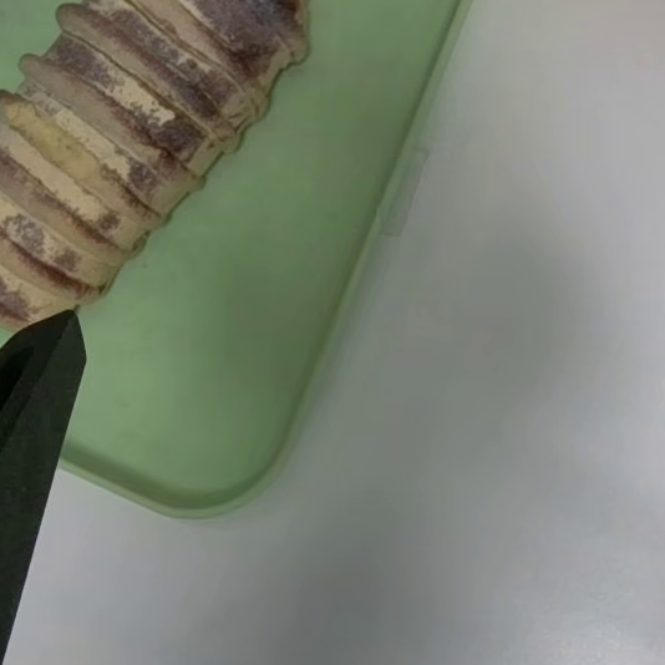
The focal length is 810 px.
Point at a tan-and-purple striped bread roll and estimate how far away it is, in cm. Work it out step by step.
Pixel: (138, 100)
Edges: (43, 53), (199, 185)
Size in pixels = sqrt((199 - 43)^2 + (185 - 53)^2) = 204 px
Physical size ≈ 6.2 cm
Depth = focal length * physical size / size in pixels = 810 * 6.2 / 204 = 24.6 cm
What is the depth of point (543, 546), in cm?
24.4
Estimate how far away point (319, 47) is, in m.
0.276
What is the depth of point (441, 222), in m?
0.262
